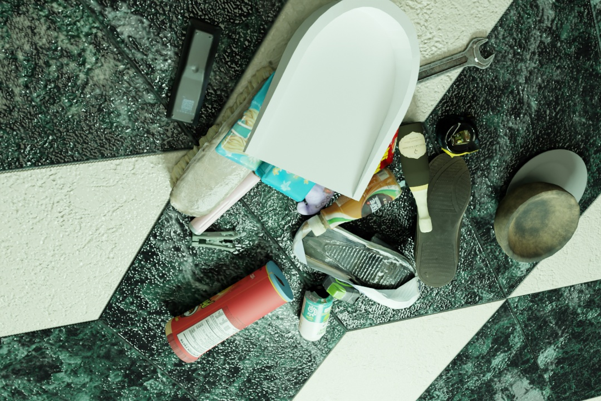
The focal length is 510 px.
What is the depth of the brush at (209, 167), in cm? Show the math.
Opposite edges: (271, 73), (172, 187)
True size across the view ~ 23.0 cm
Size in pixels = sqrt((271 - 172)**2 + (187 - 73)**2) = 151 px
Depth = focal length * true size / size in pixels = 510 * 23.0 / 151 = 77.7 cm
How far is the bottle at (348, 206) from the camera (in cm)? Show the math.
Opposite edges: (313, 232), (396, 179)
True size across the view ~ 16.9 cm
Size in pixels = sqrt((396 - 313)**2 + (232 - 179)**2) = 98 px
Depth = focal length * true size / size in pixels = 510 * 16.9 / 98 = 87.9 cm
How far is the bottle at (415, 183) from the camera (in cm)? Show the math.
Opposite edges: (408, 124), (425, 232)
True size across the view ~ 18.4 cm
Size in pixels = sqrt((425 - 408)**2 + (232 - 124)**2) = 109 px
Depth = focal length * true size / size in pixels = 510 * 18.4 / 109 = 86.1 cm
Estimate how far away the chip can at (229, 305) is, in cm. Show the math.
Opposite edges: (171, 347), (285, 276)
True size across the view ~ 23.8 cm
Size in pixels = sqrt((285 - 171)**2 + (347 - 276)**2) = 134 px
Depth = focal length * true size / size in pixels = 510 * 23.8 / 134 = 90.6 cm
